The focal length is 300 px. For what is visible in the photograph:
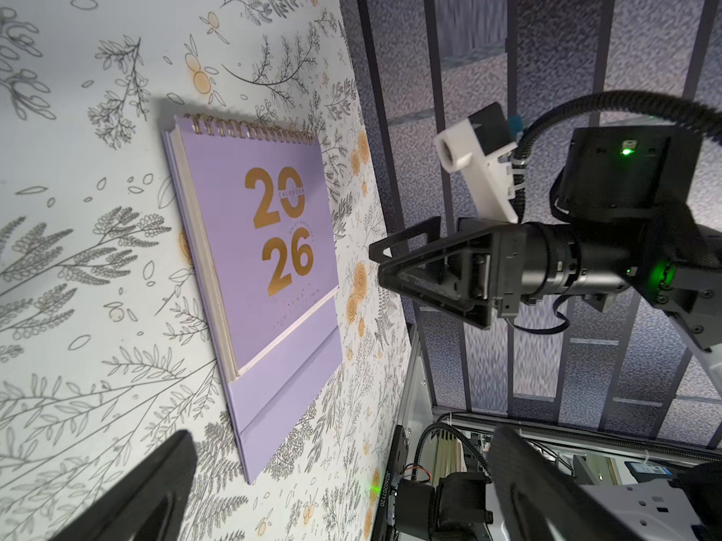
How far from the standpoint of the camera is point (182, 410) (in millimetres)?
159

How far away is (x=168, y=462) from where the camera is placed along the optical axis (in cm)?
8.2

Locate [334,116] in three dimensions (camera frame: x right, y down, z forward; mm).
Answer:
(-31, -163, 340)

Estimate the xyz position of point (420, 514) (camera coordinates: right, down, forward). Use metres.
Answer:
(0.081, 0.320, 0.435)

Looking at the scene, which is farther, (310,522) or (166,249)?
(310,522)

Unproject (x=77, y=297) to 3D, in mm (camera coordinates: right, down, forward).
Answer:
(-116, 10, 116)

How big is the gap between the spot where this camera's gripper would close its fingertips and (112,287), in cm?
11.8

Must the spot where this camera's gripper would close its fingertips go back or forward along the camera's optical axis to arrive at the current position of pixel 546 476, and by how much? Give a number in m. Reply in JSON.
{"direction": "back", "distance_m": 0.021}

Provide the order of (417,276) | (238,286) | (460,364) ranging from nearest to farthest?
(238,286)
(417,276)
(460,364)

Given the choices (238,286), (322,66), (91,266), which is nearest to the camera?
(91,266)

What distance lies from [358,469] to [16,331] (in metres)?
0.37

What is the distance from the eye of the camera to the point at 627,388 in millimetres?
631

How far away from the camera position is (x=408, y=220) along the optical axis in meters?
0.57

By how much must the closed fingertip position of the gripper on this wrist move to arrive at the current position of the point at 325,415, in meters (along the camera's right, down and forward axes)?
(-0.029, 0.084, 0.204)

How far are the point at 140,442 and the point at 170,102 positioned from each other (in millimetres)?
163

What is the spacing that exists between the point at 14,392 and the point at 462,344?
2.278ft

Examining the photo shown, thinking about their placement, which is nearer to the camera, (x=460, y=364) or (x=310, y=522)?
(x=310, y=522)

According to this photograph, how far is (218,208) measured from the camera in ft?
0.60

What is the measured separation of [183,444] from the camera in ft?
0.30

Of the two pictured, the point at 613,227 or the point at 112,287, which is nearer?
the point at 112,287

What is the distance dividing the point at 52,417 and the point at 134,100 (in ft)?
0.44

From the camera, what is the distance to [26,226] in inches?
4.03

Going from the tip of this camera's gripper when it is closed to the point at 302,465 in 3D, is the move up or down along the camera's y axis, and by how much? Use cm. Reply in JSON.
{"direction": "down", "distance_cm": 10.9}

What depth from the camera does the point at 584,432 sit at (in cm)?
72.7

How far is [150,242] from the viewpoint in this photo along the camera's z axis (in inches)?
5.69

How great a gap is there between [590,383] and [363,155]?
2.061 ft
